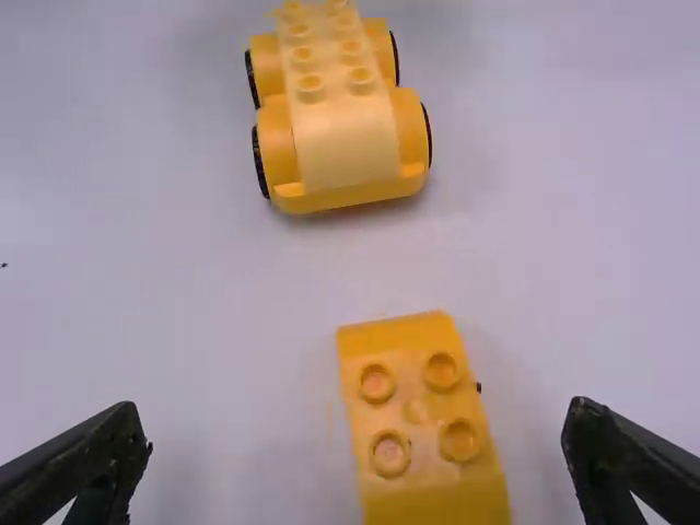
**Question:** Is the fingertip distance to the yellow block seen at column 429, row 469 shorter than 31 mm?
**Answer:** yes

